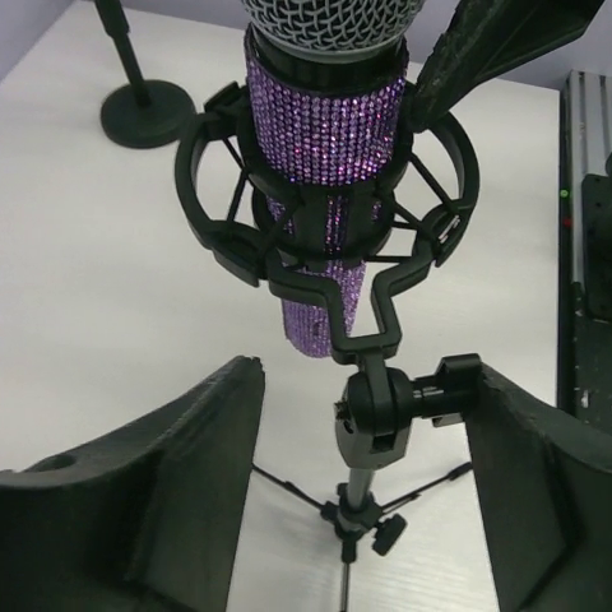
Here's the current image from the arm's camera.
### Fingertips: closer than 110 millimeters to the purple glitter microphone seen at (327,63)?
yes

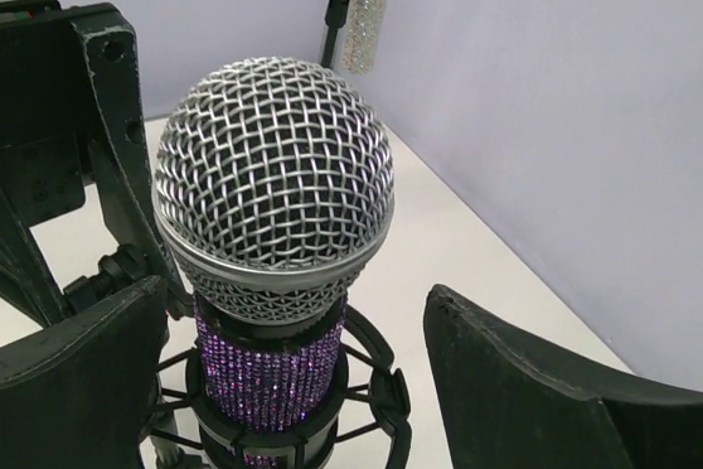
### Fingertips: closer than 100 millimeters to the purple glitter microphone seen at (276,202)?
yes

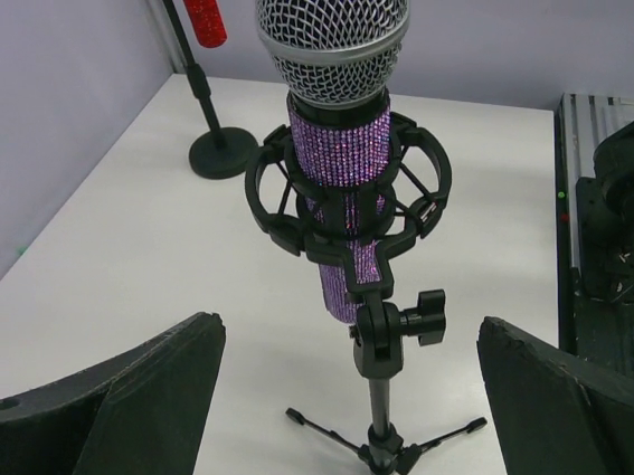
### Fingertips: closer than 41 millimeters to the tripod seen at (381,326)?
yes

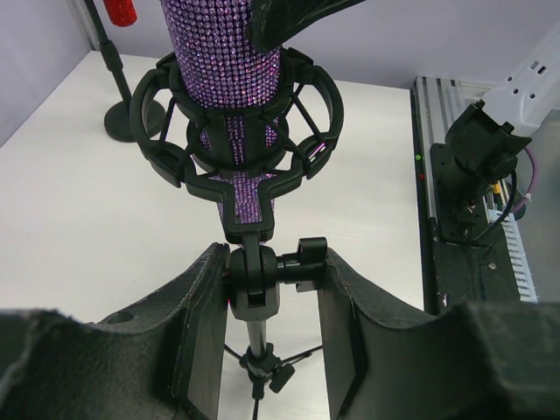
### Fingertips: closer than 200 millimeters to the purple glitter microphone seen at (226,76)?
yes

